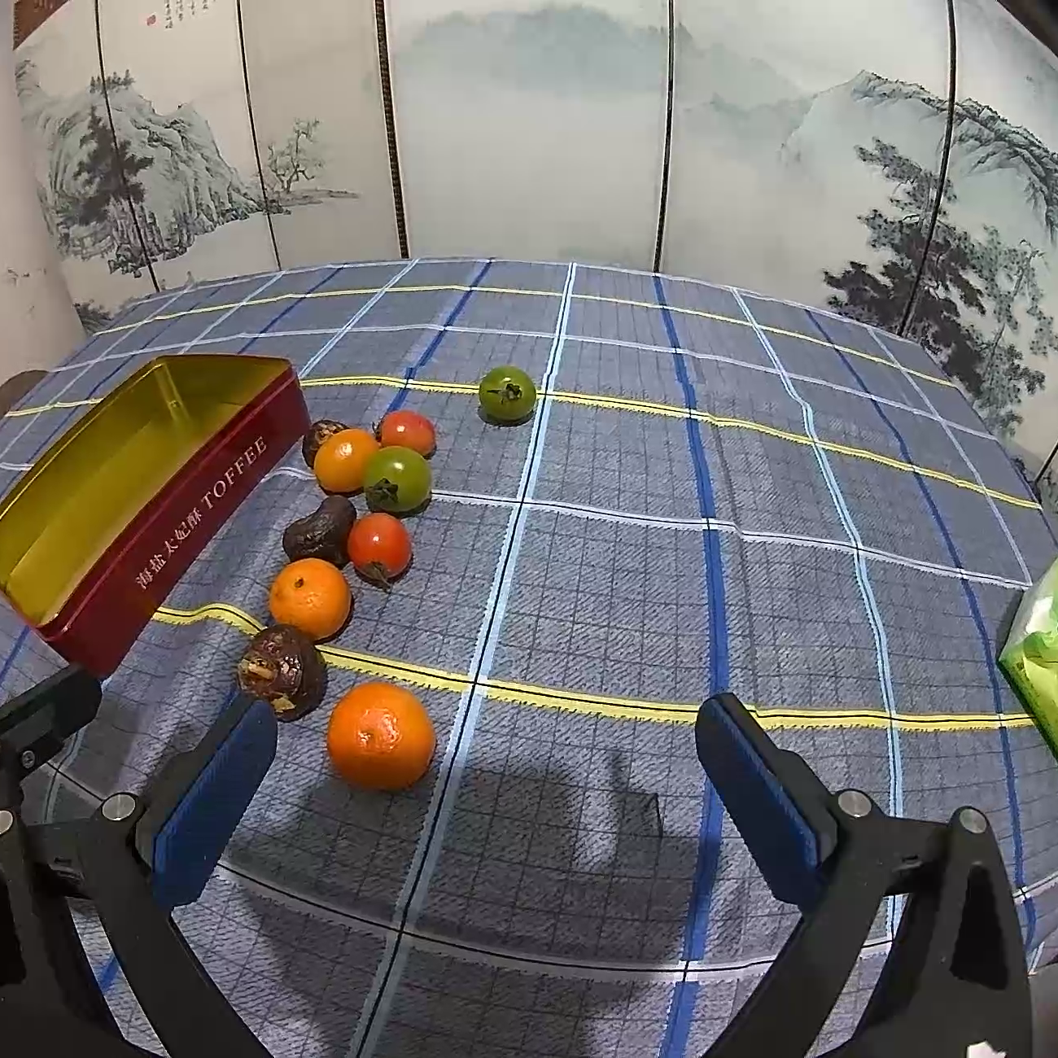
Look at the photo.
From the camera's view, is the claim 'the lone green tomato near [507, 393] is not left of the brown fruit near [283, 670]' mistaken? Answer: no
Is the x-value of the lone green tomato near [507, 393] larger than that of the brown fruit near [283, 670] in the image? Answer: yes
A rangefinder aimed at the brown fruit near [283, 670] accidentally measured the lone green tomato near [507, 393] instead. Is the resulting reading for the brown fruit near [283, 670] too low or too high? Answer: too high
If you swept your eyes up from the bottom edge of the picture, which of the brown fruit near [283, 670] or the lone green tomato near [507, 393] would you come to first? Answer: the brown fruit
